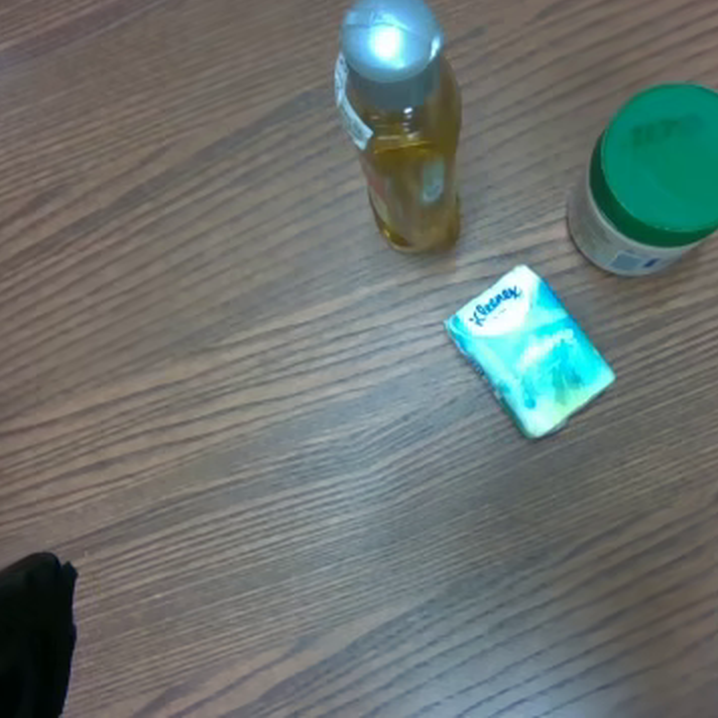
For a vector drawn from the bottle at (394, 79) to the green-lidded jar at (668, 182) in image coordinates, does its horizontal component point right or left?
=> Right.
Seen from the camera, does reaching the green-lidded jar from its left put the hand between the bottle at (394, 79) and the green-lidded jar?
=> Yes.
